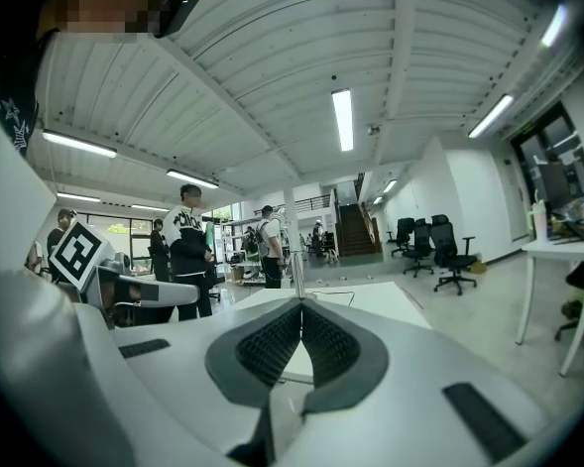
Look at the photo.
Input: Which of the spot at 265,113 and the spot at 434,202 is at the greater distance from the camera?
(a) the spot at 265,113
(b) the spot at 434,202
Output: (b)
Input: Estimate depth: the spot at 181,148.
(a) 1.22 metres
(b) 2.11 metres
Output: (b)
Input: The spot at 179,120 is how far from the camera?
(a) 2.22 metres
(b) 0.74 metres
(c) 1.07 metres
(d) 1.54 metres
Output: (d)
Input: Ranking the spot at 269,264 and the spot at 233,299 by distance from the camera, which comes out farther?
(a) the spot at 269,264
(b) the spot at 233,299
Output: (b)
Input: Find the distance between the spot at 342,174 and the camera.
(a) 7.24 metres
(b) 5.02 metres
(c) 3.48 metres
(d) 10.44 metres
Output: (c)
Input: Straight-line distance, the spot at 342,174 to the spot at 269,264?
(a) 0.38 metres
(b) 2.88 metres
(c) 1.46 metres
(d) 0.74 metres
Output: (b)
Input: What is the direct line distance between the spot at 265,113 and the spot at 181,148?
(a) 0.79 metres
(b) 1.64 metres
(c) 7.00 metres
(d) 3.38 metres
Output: (b)
